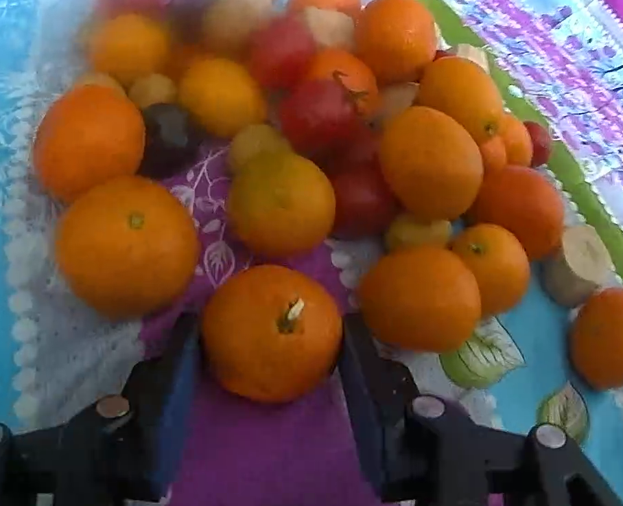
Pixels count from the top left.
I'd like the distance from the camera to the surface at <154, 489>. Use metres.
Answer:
0.063 metres
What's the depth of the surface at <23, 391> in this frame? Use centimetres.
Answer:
9.2 centimetres
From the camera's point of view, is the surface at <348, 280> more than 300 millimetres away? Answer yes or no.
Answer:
No
